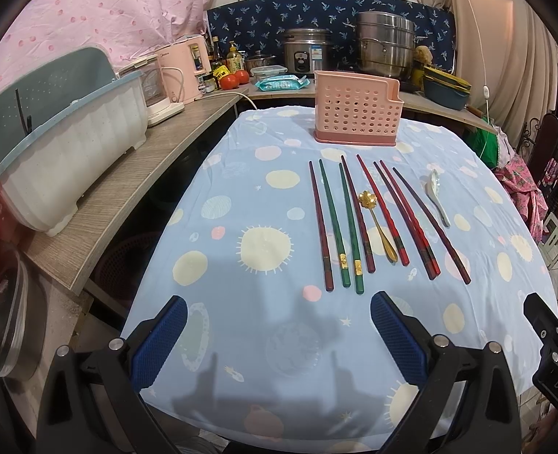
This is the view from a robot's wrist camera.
**Question:** Which is farther from the spot the photo was taken from, the gold spoon located at x=376, y=220 or the pink kettle located at x=183, y=76?
**Answer:** pink kettle

**Question:** How far into the scene is the wooden counter located at x=130, y=182, counting from the camera in cm? Digits only.
**Answer:** 31.8

**Question:** please estimate depth for the blue spotted tablecloth located at x=239, y=339
Give it in cm. Digits only.
**Answer:** 19.2

**Question:** Estimate the distance from the camera to pixel x=419, y=109. Give it in cm. Digits only.
**Answer:** 61.9

**Question:** Report the depth value at the white ceramic spoon located at x=433, y=194. Give it in cm. Digits only.
**Answer:** 30.4

**Question:** I'd like the distance from the camera to the pink perforated utensil holder located at x=356, y=109. Give it in cm. Digits only.
**Answer:** 37.8

**Question:** how much deeper in the frame is pixel x=119, y=137 than pixel x=175, y=385
Give it in cm. Digits only.
**Answer:** 19.0

